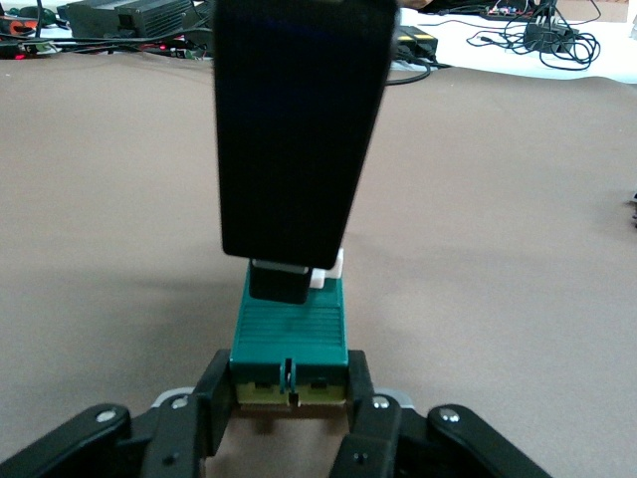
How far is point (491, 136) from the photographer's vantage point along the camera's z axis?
38.4 cm

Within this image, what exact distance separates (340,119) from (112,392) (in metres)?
0.147

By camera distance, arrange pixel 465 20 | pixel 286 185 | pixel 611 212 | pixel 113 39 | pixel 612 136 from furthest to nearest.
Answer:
pixel 465 20
pixel 113 39
pixel 612 136
pixel 611 212
pixel 286 185

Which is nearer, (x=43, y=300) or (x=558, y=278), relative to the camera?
(x=43, y=300)

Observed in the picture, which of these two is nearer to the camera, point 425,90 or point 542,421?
point 542,421

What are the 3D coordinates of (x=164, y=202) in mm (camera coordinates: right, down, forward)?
(-110, -28, 269)

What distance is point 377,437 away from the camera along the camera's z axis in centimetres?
9.4

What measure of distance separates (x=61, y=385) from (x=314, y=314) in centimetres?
11.0

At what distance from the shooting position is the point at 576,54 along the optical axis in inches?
28.48

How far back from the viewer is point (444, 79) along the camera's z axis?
1.758ft

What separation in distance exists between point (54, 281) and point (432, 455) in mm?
204

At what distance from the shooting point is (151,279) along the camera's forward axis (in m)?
0.210

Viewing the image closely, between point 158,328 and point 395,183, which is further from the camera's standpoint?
point 395,183

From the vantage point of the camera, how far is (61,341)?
6.94 inches

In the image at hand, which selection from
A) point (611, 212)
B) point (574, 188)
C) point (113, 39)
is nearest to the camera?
point (611, 212)

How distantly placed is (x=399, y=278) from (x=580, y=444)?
4.21 inches

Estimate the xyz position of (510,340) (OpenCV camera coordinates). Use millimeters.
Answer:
(92, 47, 186)

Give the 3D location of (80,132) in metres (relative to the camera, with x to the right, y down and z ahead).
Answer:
(-0.223, -0.102, 0.353)

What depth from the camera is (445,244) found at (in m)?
0.245

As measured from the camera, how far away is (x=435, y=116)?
1.389 ft

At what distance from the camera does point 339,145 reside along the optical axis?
0.283ft

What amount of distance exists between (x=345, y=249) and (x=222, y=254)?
0.074 meters
